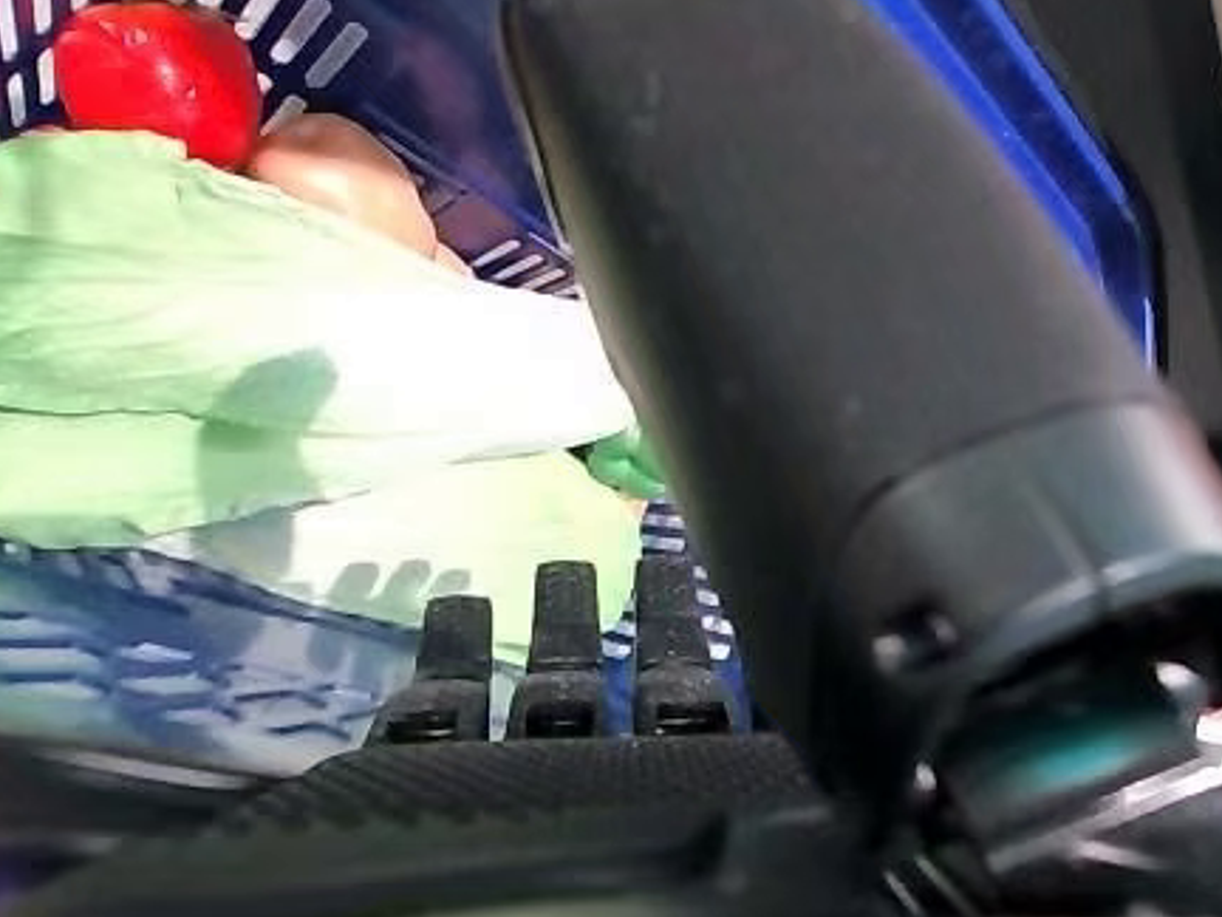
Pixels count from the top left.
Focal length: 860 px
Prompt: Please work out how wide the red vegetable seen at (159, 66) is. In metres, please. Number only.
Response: 0.044

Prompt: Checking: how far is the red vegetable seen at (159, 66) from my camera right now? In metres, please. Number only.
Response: 0.296

